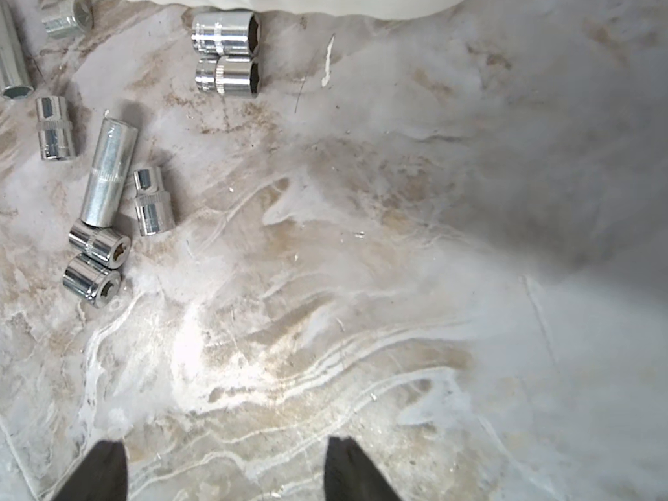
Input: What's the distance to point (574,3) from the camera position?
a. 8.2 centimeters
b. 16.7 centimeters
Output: b
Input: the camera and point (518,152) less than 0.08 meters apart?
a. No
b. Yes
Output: a
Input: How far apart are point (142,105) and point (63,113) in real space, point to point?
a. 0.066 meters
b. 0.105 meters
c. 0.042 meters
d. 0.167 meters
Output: c
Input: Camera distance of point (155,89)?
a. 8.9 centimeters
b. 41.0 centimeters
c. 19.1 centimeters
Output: c
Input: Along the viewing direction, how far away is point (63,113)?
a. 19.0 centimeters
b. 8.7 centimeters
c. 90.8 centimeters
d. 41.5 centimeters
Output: a
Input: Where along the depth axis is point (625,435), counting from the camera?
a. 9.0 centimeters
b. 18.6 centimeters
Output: b
